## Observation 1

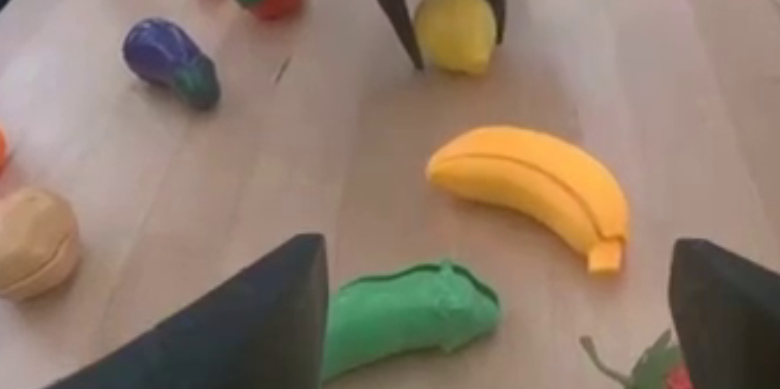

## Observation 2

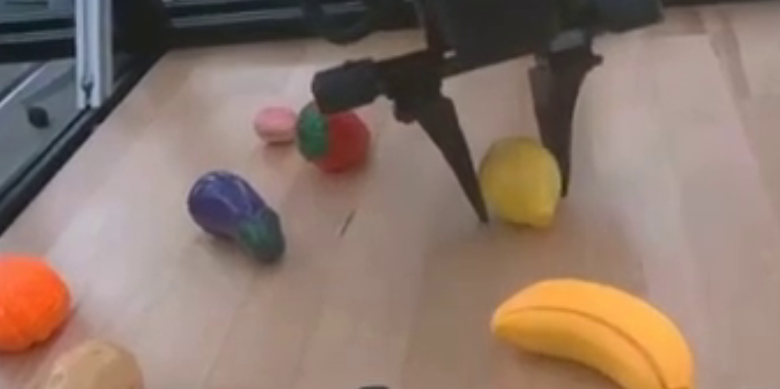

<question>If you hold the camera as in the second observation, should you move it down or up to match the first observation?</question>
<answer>Down.</answer>
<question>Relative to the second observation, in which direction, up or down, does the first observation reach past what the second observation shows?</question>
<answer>Down.</answer>
